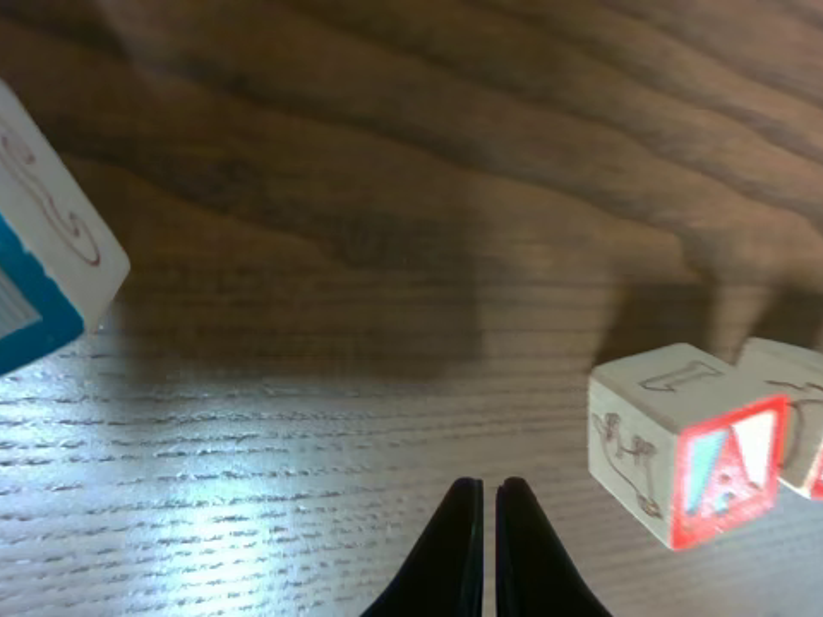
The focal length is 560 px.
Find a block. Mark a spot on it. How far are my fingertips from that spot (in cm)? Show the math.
Where the fingertips would meet: pixel (480, 506), depth ≈ 9.5 cm
Block: pixel (684, 420), depth ≈ 10.8 cm
Ahead = object depth - fingertip depth = 10.8 - 9.5 = 1.3 cm
Right of the fingertips ≈ 4.0 cm
Down from the fingertips ≈ -1.2 cm
Straight-line distance = sqrt(ahead^2 + right^2 + down^2) = sqrt(1.3^2 + 4.0^2 + (-1.2)^2) = 4.4 cm
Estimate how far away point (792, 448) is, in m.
0.13
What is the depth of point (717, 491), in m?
0.12
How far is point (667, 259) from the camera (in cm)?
13.0
